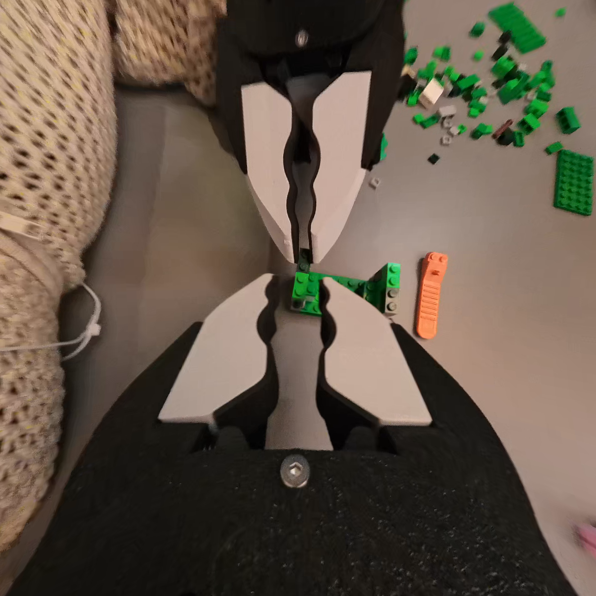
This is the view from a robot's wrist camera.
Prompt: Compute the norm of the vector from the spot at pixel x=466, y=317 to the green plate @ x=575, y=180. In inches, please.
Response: 7 in

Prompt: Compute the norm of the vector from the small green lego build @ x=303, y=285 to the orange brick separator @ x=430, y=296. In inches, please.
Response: 5 in

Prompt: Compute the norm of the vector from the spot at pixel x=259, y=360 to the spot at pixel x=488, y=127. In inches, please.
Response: 13 in

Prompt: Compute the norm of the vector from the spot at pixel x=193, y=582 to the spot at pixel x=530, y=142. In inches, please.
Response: 15 in

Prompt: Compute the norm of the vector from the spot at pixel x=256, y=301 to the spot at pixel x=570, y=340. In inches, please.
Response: 11 in

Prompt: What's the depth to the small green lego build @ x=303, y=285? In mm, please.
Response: 149 mm

